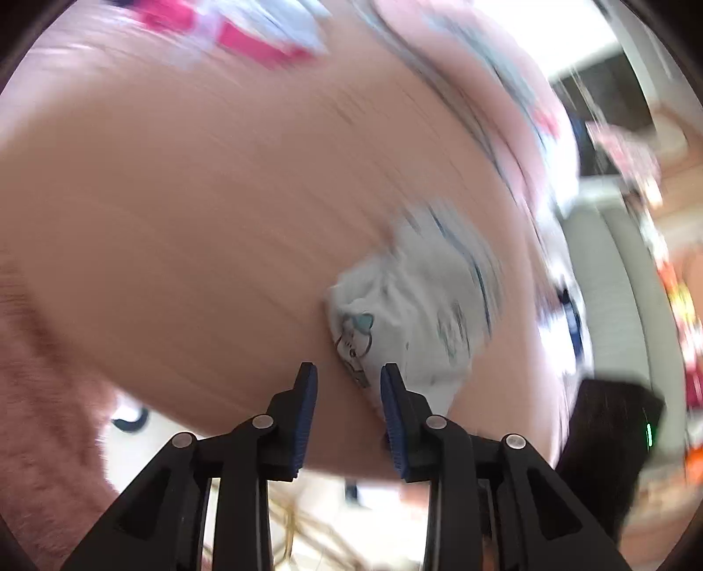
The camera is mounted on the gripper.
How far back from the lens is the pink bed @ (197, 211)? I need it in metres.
0.139
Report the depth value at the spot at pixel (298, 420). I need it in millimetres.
84
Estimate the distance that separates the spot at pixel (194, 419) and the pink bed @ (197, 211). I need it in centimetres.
11.6
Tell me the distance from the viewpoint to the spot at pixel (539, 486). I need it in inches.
1.9
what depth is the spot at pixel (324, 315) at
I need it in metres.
0.175
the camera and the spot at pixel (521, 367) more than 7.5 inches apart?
Yes.
